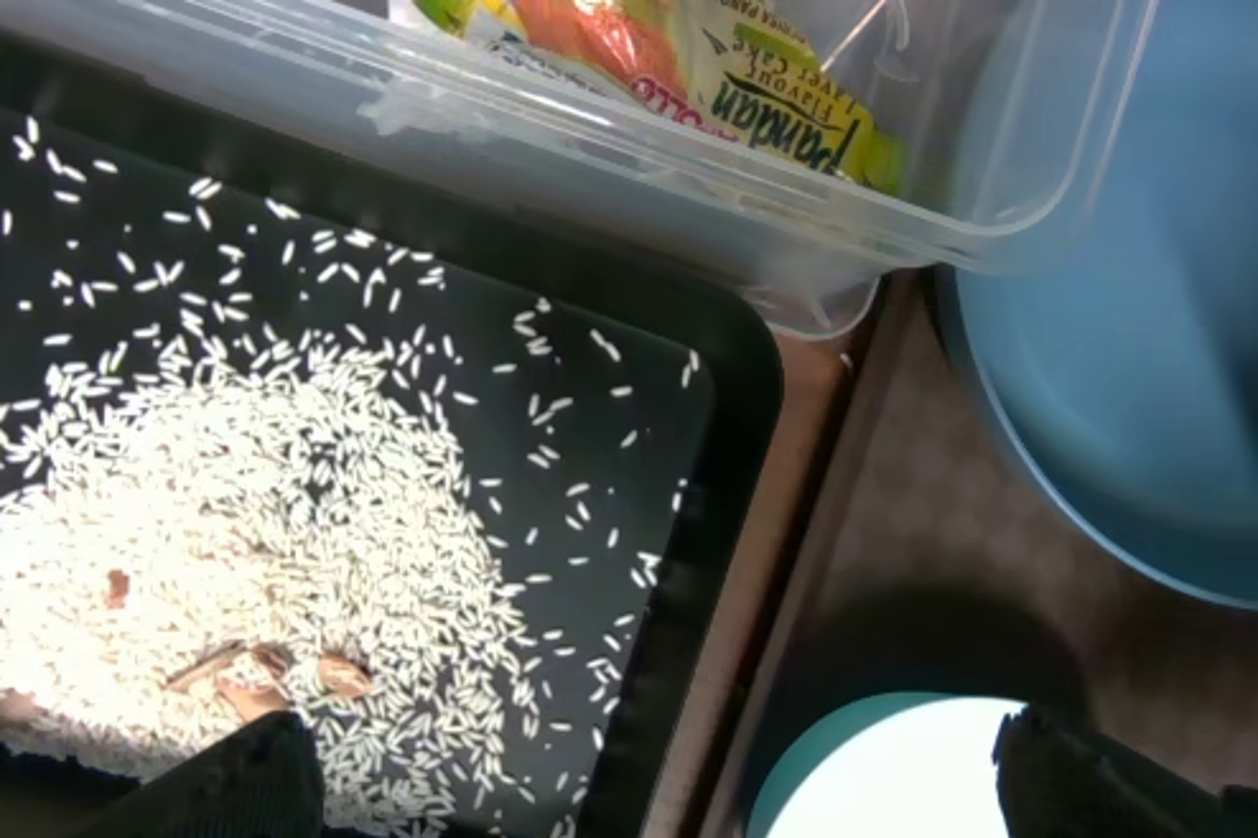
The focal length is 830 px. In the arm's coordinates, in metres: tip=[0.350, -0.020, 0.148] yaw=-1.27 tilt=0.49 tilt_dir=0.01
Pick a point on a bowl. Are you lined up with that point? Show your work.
Bowl: at (1215, 368)
Spot straight below the gripper: (572, 580)
Offset right in the image ≈ 0.211 m
Offset up in the image ≈ 0.069 m
Image right, in the arm's axes = (cos(yaw), sin(yaw)) = (cos(-1.27), sin(-1.27)) = (0.296, -0.955)
Image up, in the arm's axes = (-sin(yaw), cos(yaw)) = (0.955, 0.296)
Move = offset right × image right + offset up × image up = 0.211 × (0.296, -0.955) + 0.069 × (0.955, 0.296) = (0.128, -0.181) m
Goal = tip + move = (0.350, -0.020) + (0.128, -0.181) = (0.478, -0.201) m
Distance to move = √(0.128² + (-0.181)²) = 0.222 m
Lined up (within 0.02 m)? 0.222 ≥ 0.02, so no
